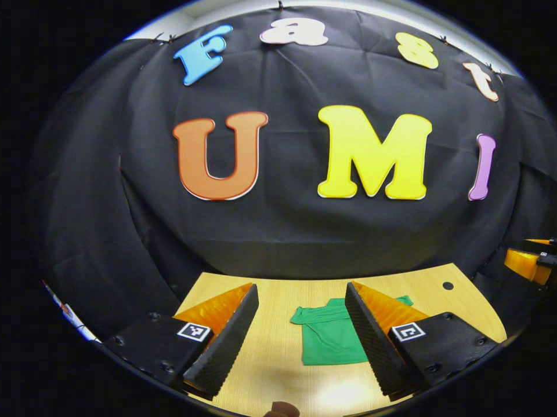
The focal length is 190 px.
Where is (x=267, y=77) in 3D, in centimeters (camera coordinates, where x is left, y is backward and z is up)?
(4.8, -37.6, 39.1)

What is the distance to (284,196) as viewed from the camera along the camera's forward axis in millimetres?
487

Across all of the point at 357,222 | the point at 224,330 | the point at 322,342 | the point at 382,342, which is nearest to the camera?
the point at 382,342

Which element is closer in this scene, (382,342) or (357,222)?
(382,342)

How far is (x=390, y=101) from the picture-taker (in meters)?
0.350

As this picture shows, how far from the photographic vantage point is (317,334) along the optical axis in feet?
1.191

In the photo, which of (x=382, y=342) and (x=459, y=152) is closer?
(x=382, y=342)

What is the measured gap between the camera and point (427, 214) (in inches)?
17.40

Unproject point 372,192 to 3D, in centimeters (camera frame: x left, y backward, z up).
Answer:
(-25.0, -45.0, 5.0)

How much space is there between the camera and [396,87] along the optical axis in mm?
327

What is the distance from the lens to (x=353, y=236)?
0.499m

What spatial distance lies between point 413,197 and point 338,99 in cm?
38.0

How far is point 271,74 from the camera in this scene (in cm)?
37.0

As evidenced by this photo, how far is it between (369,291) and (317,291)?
0.472m

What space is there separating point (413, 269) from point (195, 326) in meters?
0.726

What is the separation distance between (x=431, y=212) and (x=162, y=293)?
1.043 metres

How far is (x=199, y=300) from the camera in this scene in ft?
1.613

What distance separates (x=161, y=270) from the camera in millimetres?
618

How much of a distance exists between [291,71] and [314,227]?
1.639 ft

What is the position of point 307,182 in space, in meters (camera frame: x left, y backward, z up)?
(-0.075, -0.470, 0.076)

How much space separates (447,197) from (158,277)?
1099 mm

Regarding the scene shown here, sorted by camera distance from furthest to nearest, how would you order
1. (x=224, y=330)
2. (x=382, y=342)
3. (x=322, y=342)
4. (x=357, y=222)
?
1. (x=357, y=222)
2. (x=322, y=342)
3. (x=224, y=330)
4. (x=382, y=342)
